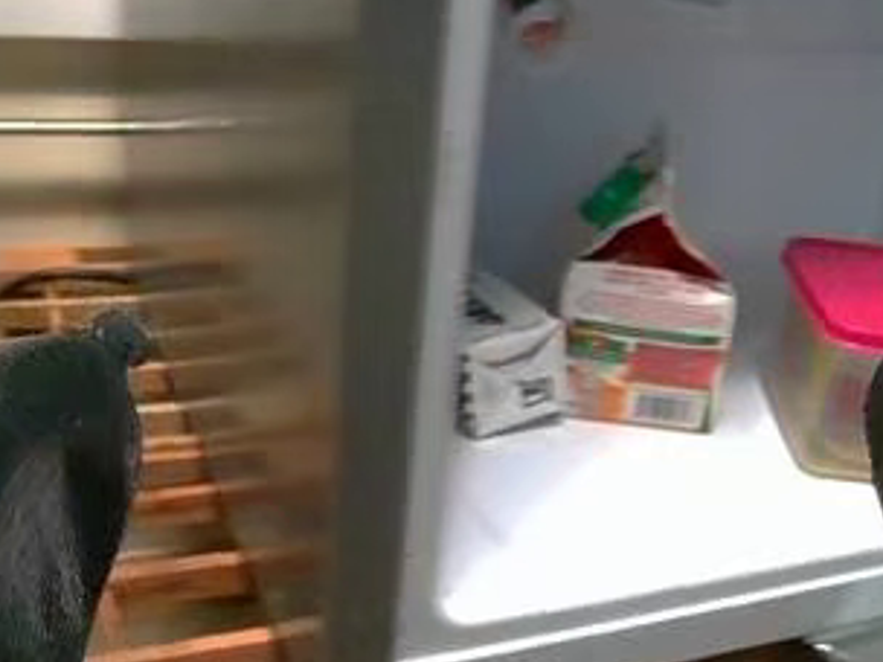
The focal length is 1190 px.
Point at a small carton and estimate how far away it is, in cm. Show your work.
Location: (512, 381)
Edge pixels: (512, 288), (512, 428)
Apparent span = 428 - 288 = 140 px
Physical span ≈ 5.5 cm
Distance from the camera = focal length × physical span / apparent span = 1190 × 5.5 / 140 = 46.8 cm
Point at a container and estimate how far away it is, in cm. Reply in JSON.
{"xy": [867, 300], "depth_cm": 46.0}
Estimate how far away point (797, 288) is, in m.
0.476
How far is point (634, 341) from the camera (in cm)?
46.7
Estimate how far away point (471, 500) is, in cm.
43.1
